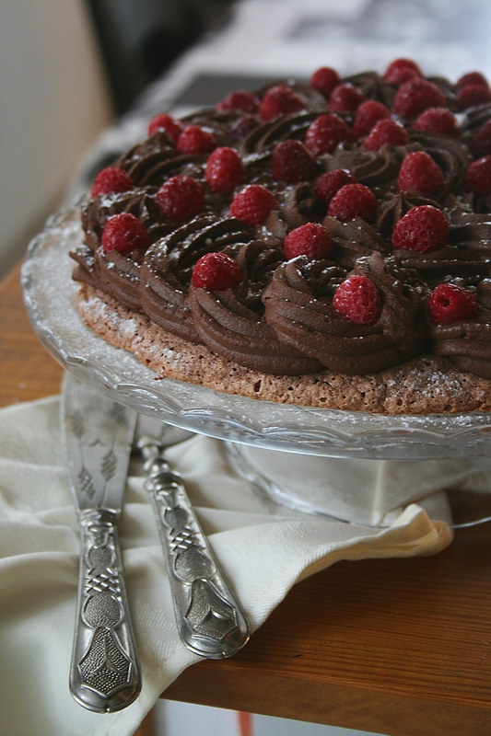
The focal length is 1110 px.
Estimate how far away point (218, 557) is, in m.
0.47
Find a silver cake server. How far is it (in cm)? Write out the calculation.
Position in the image: (99, 547)
Endpoints: (87, 387), (107, 710)
Size in the image = sqrt((107 - 87)^2 + (710 - 387)^2) = 324 px
True size ≈ 13.6 cm
Depth = focal length * true size / size in the image = 1110 * 13.6 / 324 = 46.6 cm
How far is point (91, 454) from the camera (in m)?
0.53
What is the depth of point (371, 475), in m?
0.53
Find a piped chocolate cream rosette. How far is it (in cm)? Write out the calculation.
Position in the image: (337, 328)
Endpoints: (263, 299), (424, 327)
Size in the image = sqrt((424 - 263)^2 + (327 - 299)^2) = 163 px
True size ≈ 7.0 cm
Depth = focal length * true size / size in the image = 1110 * 7.0 / 163 = 47.7 cm
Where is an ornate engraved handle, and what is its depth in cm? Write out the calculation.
Position in the image: (192, 566)
Endpoints: (146, 437), (225, 656)
Size in the image = sqrt((225 - 146)^2 + (656 - 437)^2) = 233 px
True size ≈ 9.4 cm
Depth = focal length * true size / size in the image = 1110 * 9.4 / 233 = 44.8 cm
